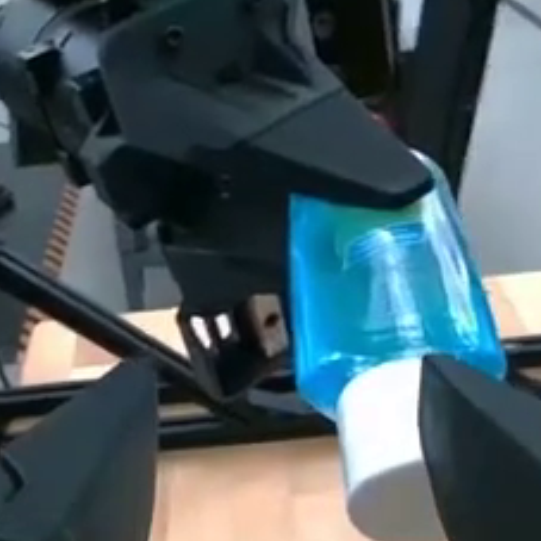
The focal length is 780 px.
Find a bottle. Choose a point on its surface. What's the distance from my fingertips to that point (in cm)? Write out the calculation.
Where the fingertips would meet: pixel (301, 391), depth ~ 10.9 cm
Bottle: pixel (389, 301), depth ~ 13.6 cm
Ahead = object depth - fingertip depth = 13.6 - 10.9 = 2.7 cm
Right of the fingertips ~ 1.8 cm
Down from the fingertips ~ -1.1 cm
Distance = sqrt(ahead**2 + right**2 + down**2) = sqrt(2.7**2 + 1.8**2 + (-1.1)**2) = 3.4 cm
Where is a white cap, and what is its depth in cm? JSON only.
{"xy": [389, 499], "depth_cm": 10.9}
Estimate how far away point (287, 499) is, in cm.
57.1
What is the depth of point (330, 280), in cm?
14.4
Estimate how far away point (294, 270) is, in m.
0.152
